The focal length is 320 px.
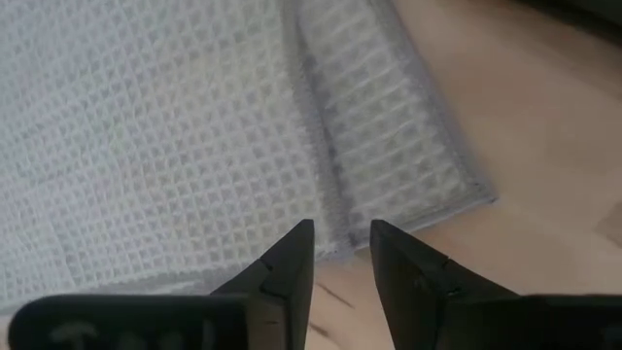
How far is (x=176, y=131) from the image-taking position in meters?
0.145

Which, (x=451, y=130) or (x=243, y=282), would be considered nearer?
(x=243, y=282)

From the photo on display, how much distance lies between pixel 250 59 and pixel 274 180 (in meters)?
0.050

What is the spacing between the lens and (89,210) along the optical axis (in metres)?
0.174

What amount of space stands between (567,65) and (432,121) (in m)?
0.041

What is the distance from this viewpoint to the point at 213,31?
0.128 m

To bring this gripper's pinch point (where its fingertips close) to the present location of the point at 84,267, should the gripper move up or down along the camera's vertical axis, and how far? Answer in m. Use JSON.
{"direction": "down", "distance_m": 0.035}

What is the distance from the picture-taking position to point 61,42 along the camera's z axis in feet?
0.508

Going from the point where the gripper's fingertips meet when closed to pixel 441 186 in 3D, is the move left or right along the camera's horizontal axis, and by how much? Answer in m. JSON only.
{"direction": "right", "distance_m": 0.036}

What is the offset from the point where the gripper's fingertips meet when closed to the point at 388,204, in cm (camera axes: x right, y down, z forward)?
(1.9, -0.8, 1.1)

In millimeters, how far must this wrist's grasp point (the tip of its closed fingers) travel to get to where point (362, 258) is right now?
26

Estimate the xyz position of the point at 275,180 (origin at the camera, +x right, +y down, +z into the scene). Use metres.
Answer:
(-0.016, 0.001, 0.133)

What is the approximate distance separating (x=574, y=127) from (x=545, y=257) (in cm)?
4.4

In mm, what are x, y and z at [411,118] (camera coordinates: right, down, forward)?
(35, -21, 111)

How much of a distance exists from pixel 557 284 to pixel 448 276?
0.072m

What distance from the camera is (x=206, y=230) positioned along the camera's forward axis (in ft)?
0.495

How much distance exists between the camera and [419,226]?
118 mm

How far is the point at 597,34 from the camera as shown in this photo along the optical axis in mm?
91

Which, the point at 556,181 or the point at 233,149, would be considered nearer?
the point at 556,181

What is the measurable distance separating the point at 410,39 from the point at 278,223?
0.289ft

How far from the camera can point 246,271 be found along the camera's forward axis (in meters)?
0.068

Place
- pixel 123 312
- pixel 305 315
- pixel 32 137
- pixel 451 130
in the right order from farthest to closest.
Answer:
pixel 32 137 → pixel 451 130 → pixel 305 315 → pixel 123 312

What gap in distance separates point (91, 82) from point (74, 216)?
7.9cm

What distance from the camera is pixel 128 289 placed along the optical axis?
0.175 m

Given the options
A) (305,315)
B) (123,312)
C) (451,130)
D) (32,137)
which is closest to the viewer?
(123,312)

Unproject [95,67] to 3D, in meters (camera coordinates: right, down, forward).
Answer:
(-0.106, -0.054, 0.151)

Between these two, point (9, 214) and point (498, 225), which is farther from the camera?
point (9, 214)
